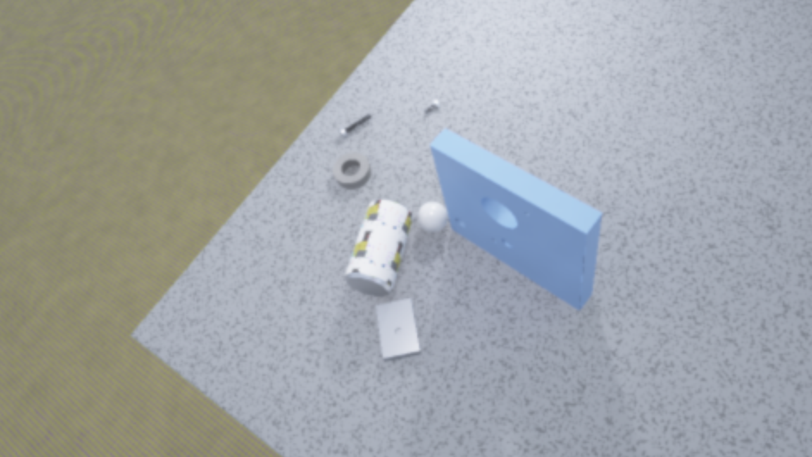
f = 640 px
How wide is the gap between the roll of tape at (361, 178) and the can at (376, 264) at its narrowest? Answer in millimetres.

~67 mm.

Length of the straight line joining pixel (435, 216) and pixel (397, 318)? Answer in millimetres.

~149 mm.

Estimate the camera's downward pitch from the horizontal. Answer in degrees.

~59°.

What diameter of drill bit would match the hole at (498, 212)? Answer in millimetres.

~52 mm.

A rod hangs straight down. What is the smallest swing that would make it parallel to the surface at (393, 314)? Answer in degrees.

~90°.

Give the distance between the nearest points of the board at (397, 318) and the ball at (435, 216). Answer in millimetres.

~100 mm.

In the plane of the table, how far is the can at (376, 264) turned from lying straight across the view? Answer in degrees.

~75°.

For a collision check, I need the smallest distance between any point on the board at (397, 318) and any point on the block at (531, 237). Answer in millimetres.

~118 mm.

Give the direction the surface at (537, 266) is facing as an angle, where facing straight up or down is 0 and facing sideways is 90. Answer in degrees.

~90°.

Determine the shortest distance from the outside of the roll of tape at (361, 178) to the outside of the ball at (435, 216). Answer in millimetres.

~114 mm.

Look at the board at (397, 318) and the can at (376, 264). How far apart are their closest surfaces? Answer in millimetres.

~10 mm.

